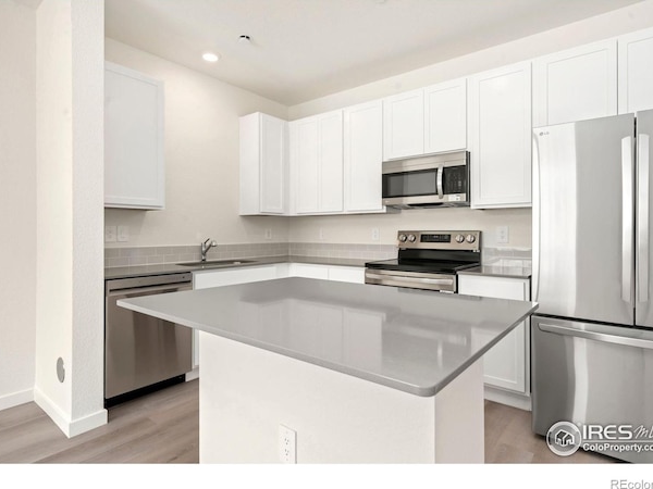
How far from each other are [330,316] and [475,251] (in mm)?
2392

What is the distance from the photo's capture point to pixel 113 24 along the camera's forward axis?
9.64 feet

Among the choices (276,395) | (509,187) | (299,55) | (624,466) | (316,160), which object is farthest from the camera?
(316,160)

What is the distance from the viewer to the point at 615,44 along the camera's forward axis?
2.42m

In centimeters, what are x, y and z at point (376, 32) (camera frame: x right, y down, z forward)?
(38, -164, 301)

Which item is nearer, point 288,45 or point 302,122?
point 288,45

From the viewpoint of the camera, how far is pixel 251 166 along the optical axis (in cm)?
410

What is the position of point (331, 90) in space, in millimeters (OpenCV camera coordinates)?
(55, -1683, 4273)

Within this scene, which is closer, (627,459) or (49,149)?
(627,459)

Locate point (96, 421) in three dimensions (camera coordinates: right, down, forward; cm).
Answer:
(-141, 108, 242)

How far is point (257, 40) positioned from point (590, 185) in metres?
2.61

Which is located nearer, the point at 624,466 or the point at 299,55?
the point at 624,466

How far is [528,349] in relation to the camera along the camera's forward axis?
2557mm

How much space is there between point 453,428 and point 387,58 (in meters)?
3.22

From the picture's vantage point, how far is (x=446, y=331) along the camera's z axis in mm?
1065

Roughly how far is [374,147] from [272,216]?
5.17 ft

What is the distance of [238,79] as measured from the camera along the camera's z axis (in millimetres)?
3982

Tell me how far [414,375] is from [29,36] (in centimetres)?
348

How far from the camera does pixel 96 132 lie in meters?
2.39

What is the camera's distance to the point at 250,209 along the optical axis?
13.5 ft

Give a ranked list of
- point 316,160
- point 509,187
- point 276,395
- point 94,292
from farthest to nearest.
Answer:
1. point 316,160
2. point 509,187
3. point 94,292
4. point 276,395

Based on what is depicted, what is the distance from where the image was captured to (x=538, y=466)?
180cm

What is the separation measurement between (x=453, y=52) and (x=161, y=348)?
3387 millimetres
